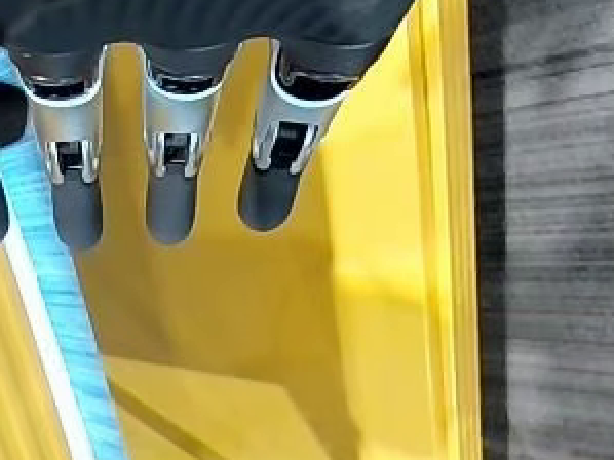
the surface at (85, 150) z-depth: 16 cm.
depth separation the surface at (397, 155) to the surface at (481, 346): 23 cm.
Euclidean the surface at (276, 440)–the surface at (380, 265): 23 cm.
